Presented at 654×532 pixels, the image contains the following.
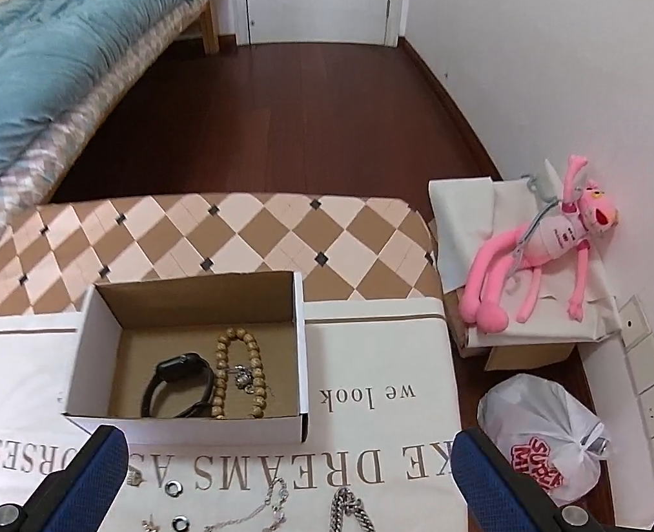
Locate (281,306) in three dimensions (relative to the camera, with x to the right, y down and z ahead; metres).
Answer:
(-0.041, 0.036, 0.353)

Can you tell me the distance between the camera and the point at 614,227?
673 mm

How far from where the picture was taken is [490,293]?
2.253 feet

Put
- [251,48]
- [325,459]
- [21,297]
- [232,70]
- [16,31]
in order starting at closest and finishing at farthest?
[325,459] → [21,297] → [16,31] → [232,70] → [251,48]

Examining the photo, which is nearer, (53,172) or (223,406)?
(223,406)

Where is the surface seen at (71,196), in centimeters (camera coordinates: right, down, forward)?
(-88.5, -27.4, 118.0)

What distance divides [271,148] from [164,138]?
17.28 inches

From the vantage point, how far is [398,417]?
31.9cm

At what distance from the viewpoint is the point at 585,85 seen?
2.320 feet

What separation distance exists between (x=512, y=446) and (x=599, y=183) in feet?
1.909

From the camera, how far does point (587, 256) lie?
0.708 meters

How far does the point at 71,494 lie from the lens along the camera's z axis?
0.062 metres

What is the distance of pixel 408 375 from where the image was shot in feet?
1.135

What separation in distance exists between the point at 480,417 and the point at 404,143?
102.7 cm

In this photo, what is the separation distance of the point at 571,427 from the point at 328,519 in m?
0.563

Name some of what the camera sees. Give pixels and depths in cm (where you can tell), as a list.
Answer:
- wooden bead bracelet (244, 369)
- table (228, 230): 44.9 cm
- white plastic bag (544, 440): 58.0 cm
- pink plush toy (544, 259): 76.9 cm
- white printed cloth (389, 395): 33.3 cm
- open cardboard box (302, 356): 27.2 cm

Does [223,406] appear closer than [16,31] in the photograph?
Yes

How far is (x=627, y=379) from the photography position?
0.608 m
